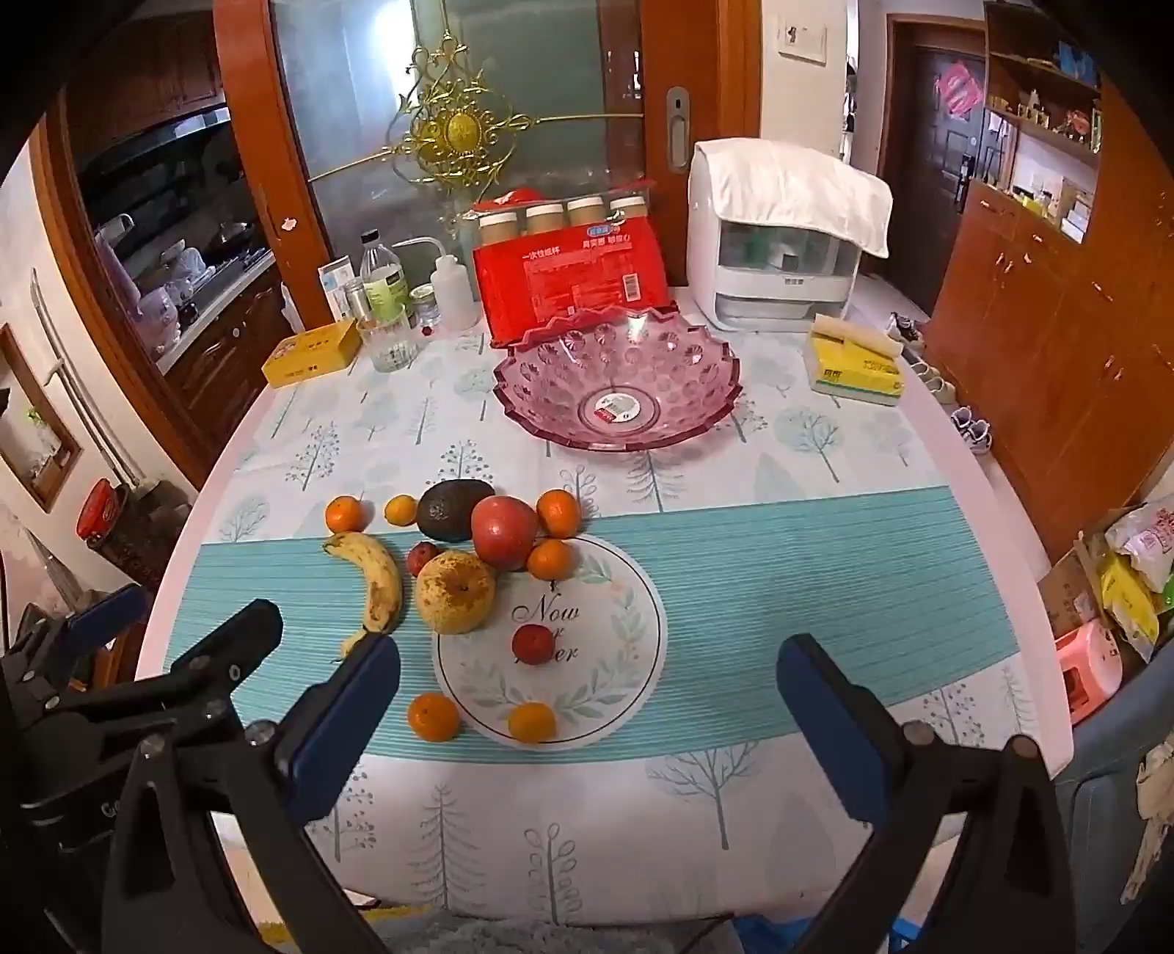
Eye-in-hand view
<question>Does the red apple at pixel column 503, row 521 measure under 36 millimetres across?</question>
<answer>no</answer>
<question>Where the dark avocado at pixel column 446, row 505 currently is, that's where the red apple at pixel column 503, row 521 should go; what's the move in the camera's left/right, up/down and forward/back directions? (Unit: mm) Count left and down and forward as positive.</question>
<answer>(60, -13, 32)</answer>
